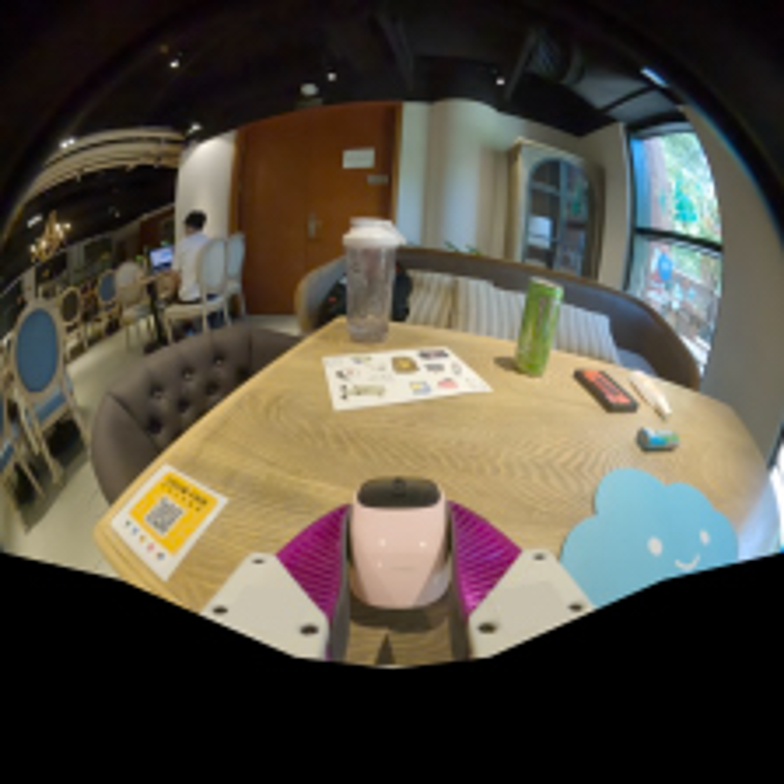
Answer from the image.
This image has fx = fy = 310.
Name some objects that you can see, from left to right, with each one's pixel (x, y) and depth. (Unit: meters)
1. brown tufted armchair: [155, 404]; 0.528 m
2. yellow QR code card: [173, 509]; 0.204 m
3. blue upholstered chair: [211, 264]; 2.126 m
4. blue upholstered chair: [236, 246]; 2.589 m
5. clear plastic tumbler: [372, 243]; 0.449 m
6. striped cushion: [432, 292]; 1.358 m
7. white sticker sheet: [435, 372]; 0.455 m
8. striped cushion: [477, 306]; 1.211 m
9. green can: [540, 313]; 0.420 m
10. black and red box: [607, 393]; 0.397 m

